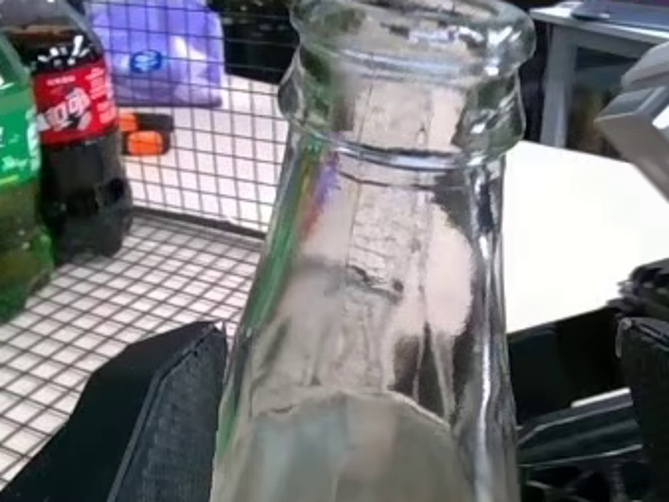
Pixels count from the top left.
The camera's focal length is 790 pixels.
(1) Is the camera closer to the spot at (320, 193) than to the spot at (8, 122)? Answer yes or no.
Solution: Yes.
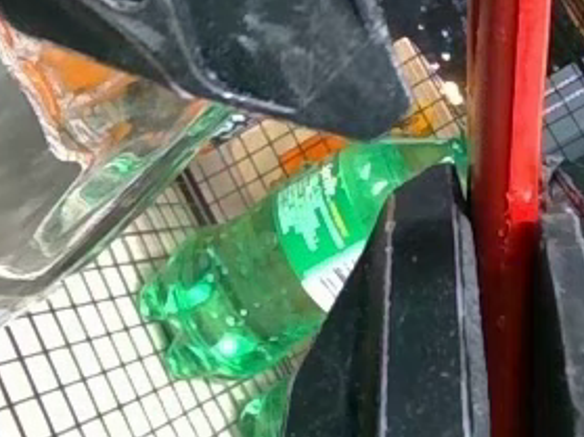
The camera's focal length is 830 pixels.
(2) Is the camera closer to the spot at (256, 268) than to the spot at (15, 24)? Answer yes or no.
Solution: No.
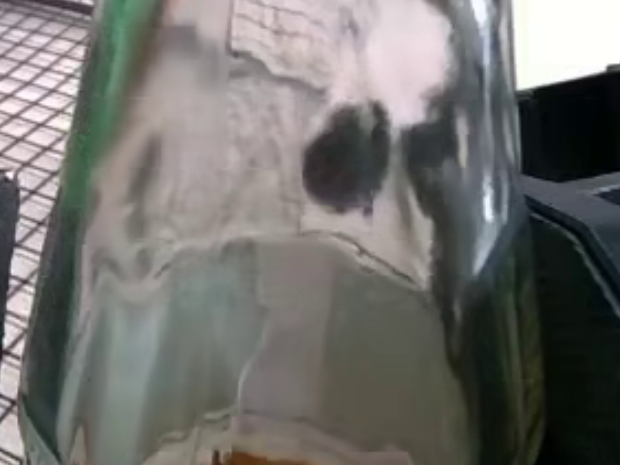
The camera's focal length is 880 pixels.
(3) Is the camera closer to the spot at (537, 285) than to the spot at (585, 98)? Answer yes or no.
Solution: Yes.
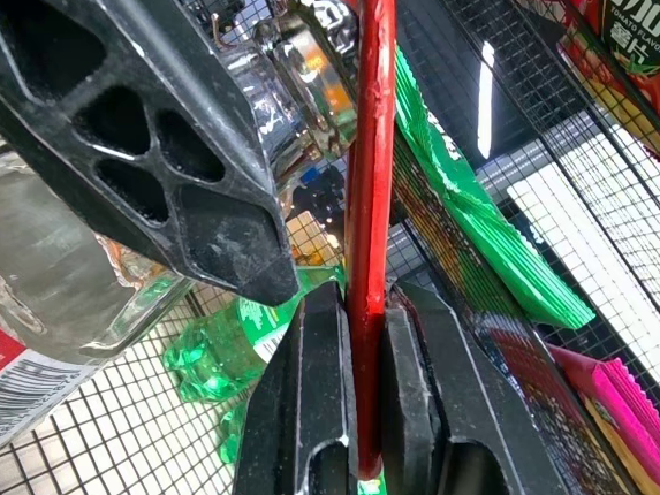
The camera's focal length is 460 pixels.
(4) Is the camera closer to the spot at (199, 42) than to the spot at (195, 448)? Answer yes or no.
Solution: Yes.
